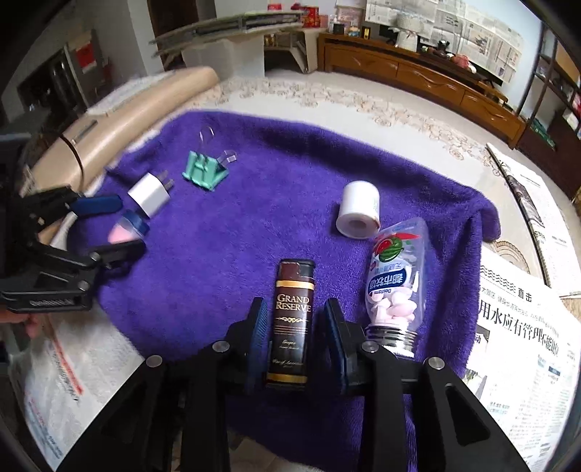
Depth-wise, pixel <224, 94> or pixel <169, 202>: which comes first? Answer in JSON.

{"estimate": "pixel <169, 202>"}

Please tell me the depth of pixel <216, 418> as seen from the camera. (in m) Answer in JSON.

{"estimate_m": 0.043}

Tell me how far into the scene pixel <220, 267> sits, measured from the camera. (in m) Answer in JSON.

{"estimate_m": 0.149}

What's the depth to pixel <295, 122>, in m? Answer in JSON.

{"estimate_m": 0.185}

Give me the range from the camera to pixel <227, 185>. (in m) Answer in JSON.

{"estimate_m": 0.188}

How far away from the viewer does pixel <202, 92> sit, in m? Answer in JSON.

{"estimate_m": 0.347}

